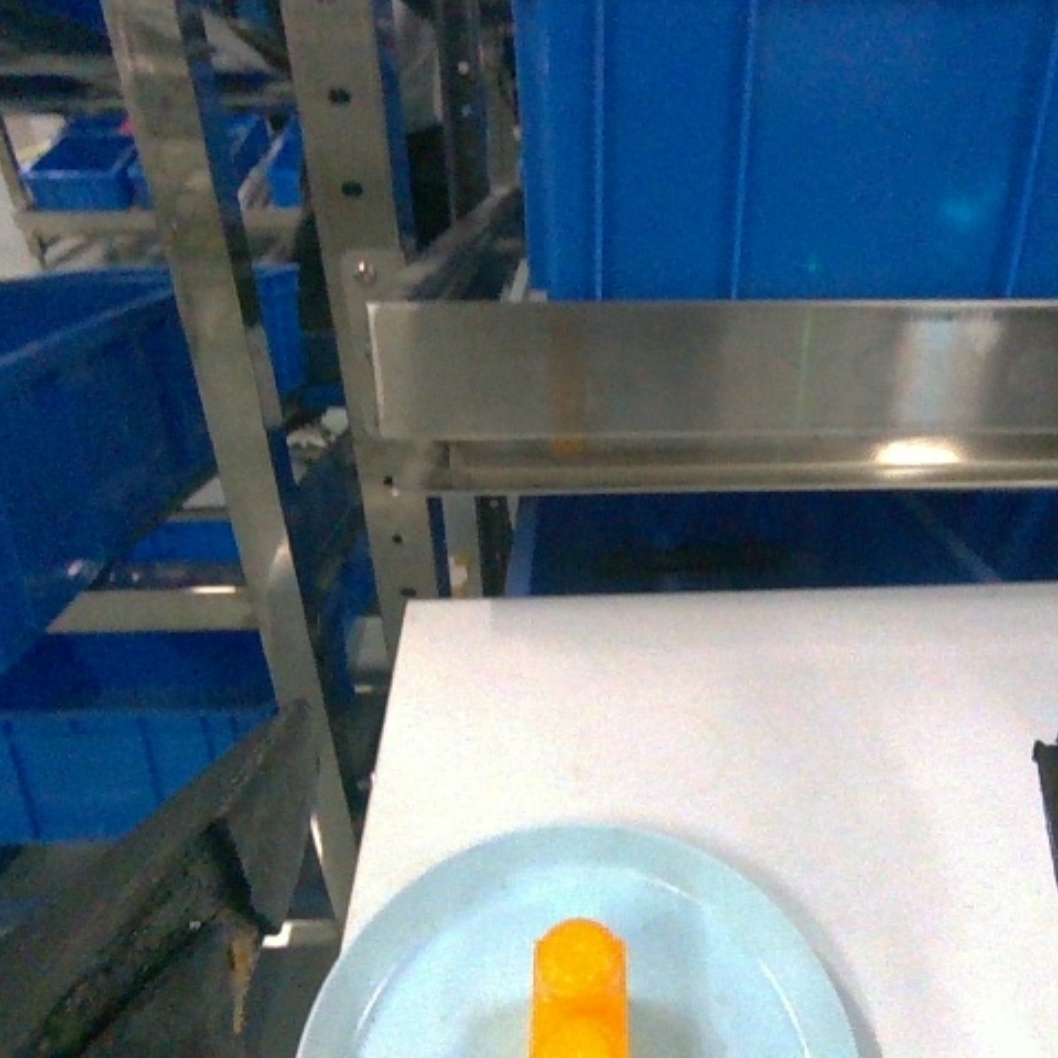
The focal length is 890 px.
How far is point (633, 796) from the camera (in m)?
0.40
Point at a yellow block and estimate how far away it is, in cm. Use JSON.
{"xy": [583, 992], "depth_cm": 26.7}
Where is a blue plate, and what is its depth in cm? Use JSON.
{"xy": [424, 979], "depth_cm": 32.5}
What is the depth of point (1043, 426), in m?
0.46
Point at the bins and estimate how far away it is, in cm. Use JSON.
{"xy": [5, 474], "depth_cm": 52.2}
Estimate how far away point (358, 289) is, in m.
0.54
